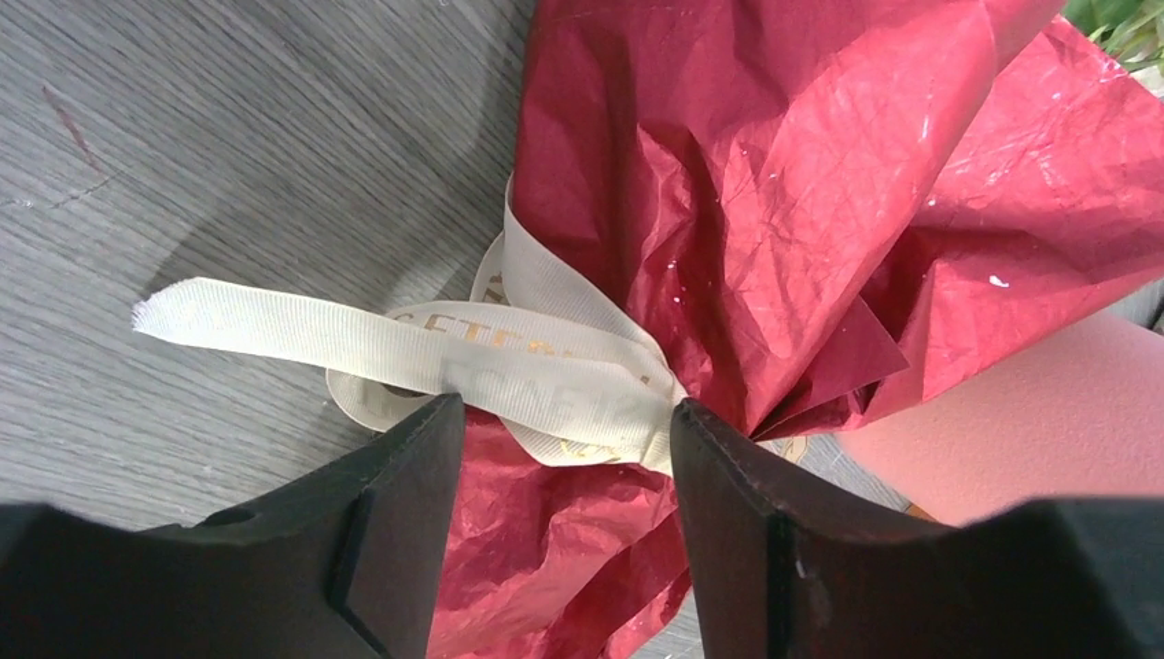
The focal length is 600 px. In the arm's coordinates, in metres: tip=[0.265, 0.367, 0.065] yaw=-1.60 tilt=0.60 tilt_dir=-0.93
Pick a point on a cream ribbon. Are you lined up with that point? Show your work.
Cream ribbon: at (536, 349)
Where the gripper would land if lowered vertically: (562, 408)
Offset right in the image ≈ -0.009 m
Offset up in the image ≈ 0.023 m
Image right, in the arm's axes = (cos(yaw), sin(yaw)) = (cos(-1.60), sin(-1.60)) = (-0.029, -1.000)
Image up, in the arm's axes = (-sin(yaw), cos(yaw)) = (1.000, -0.029)
Move = offset right · image right + offset up · image up = -0.009 · (-0.029, -1.000) + 0.023 · (1.000, -0.029) = (0.023, 0.008) m
New position = tip + move = (0.265, 0.367) + (0.023, 0.008) = (0.288, 0.375) m
Length of the move = √(0.023² + 0.008²) = 0.024 m
Lined up (within 0.02 m)? 0.024 ≥ 0.02, so no
